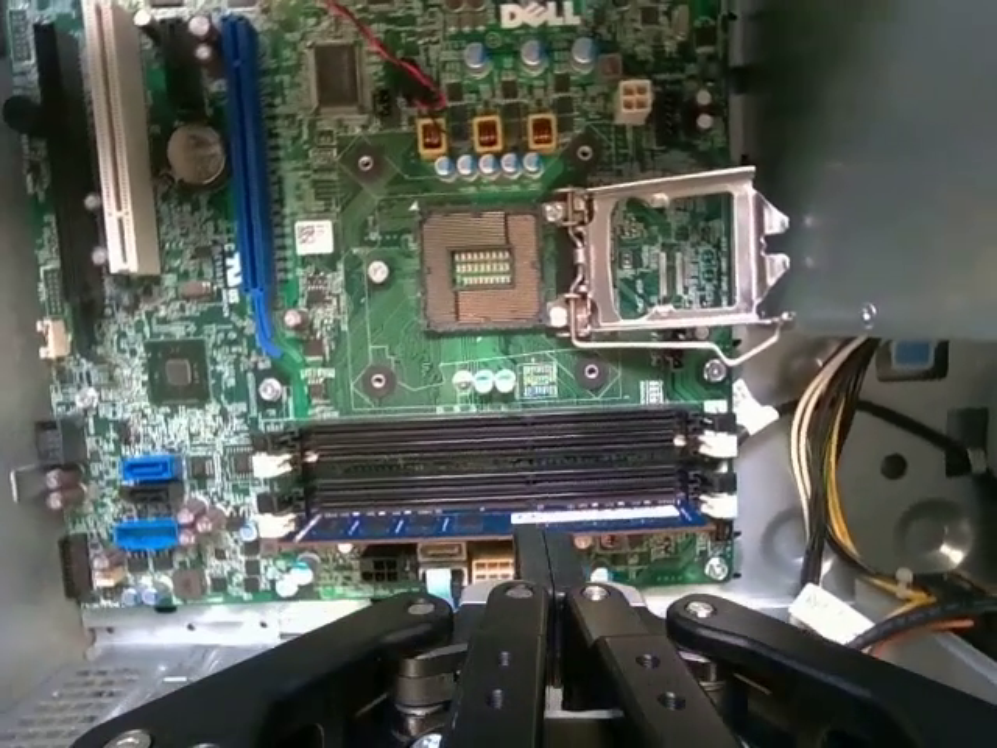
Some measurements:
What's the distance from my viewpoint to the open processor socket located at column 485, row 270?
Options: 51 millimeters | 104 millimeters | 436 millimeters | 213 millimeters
213 millimeters
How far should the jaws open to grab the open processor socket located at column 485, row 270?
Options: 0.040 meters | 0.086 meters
0.040 meters
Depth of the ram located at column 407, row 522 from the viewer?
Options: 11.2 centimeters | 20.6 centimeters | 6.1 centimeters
20.6 centimeters
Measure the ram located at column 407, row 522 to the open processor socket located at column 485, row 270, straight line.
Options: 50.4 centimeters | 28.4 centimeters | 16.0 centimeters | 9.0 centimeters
9.0 centimeters
